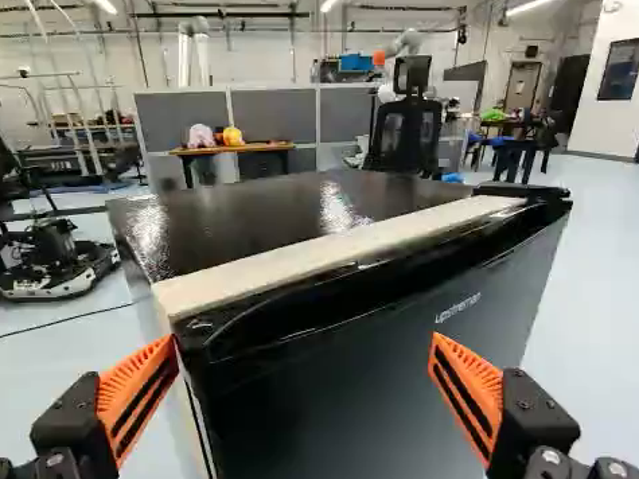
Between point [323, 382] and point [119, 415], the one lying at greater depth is point [323, 382].
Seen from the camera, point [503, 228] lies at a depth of 32.4 cm.
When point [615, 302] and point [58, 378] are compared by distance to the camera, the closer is point [58, 378].
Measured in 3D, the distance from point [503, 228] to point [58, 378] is 153.0 cm.
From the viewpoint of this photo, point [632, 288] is 180.7 cm away.
